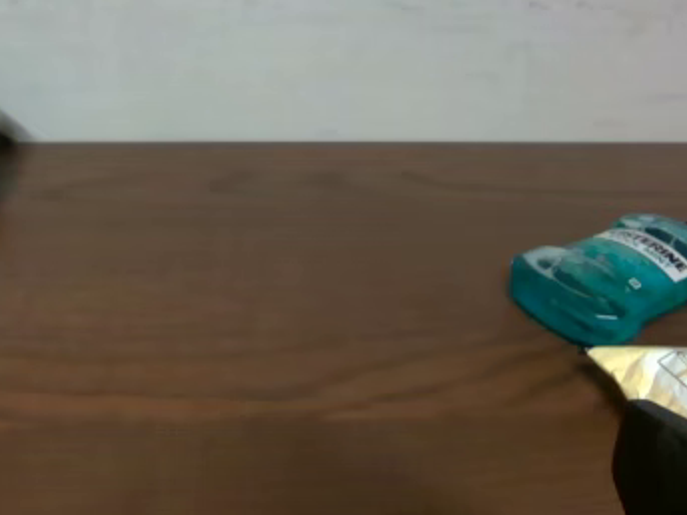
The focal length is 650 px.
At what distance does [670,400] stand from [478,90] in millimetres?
352

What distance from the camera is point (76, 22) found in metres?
0.509

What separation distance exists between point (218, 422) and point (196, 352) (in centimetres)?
5.3

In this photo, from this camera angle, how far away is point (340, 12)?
53.7 cm

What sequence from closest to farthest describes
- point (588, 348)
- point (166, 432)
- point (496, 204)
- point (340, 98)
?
point (166, 432) < point (588, 348) < point (496, 204) < point (340, 98)

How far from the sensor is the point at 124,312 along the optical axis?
37.5cm

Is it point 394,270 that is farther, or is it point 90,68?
point 90,68

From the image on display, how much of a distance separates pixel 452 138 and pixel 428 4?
124 millimetres

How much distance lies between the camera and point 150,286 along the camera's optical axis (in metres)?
0.398

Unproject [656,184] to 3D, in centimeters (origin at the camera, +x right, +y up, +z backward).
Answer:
(26.5, 6.3, -58.5)

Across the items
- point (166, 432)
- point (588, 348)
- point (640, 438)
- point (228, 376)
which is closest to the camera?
point (640, 438)

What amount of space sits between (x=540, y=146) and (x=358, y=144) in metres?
0.174

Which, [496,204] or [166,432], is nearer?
[166,432]

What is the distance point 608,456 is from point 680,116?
1.406 feet

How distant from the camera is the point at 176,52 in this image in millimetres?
534

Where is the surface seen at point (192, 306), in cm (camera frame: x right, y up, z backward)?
(-9.1, -2.9, -38.5)

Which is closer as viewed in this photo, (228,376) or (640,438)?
(640,438)

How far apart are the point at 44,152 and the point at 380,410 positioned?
39.1cm

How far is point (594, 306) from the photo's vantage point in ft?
1.247

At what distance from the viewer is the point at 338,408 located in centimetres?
32.9

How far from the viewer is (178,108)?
55.9cm

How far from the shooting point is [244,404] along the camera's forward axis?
324 millimetres

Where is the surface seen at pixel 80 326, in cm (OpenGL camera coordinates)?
(-15.2, -4.0, -36.0)
